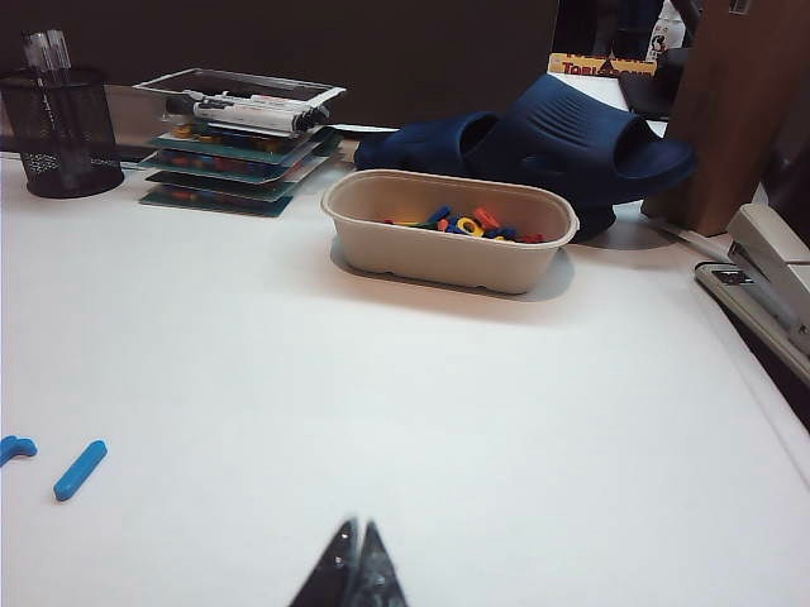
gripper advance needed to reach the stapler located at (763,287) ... 29.0 cm.
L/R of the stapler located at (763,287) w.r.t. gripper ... Right.
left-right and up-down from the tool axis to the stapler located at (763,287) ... 24.7 cm right, 12.0 cm down.
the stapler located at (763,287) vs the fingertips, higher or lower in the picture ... Higher.
